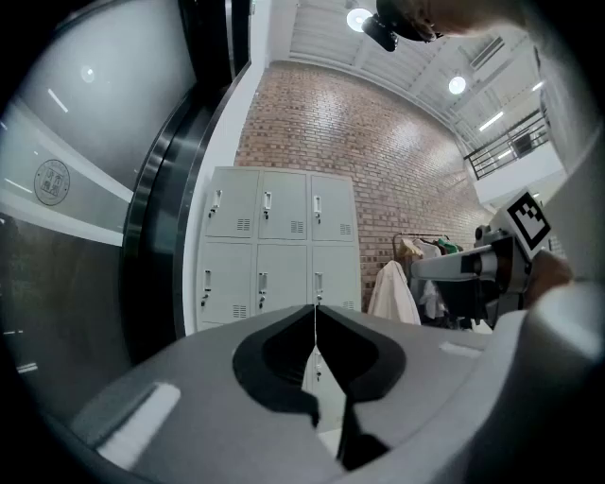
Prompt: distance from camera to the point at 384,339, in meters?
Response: The camera is 0.053 meters from the point at 384,339.

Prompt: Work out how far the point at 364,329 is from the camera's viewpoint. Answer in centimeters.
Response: The camera is 6.4 centimeters from the point at 364,329.

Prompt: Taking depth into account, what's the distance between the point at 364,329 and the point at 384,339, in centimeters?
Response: My estimate is 1.2 centimeters.

